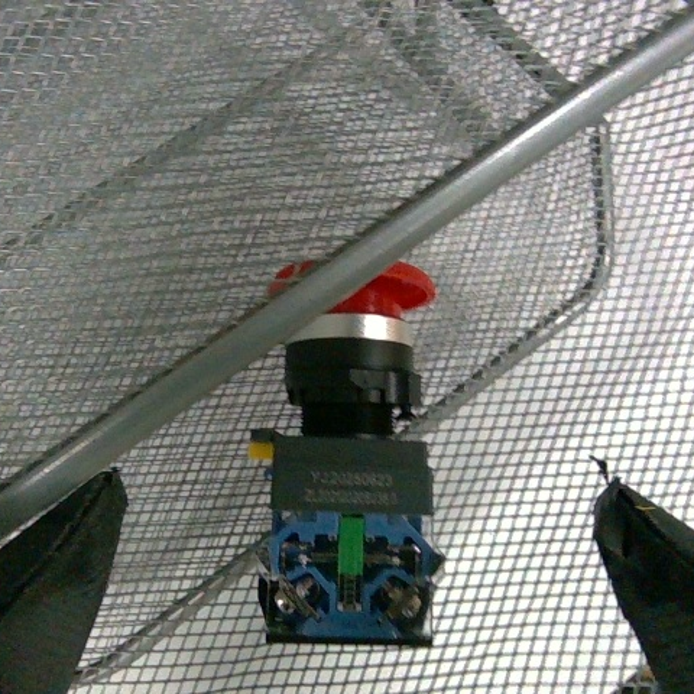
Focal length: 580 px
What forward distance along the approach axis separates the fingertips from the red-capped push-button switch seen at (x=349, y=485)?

0.8 centimeters

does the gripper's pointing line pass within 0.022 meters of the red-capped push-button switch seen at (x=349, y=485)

Yep

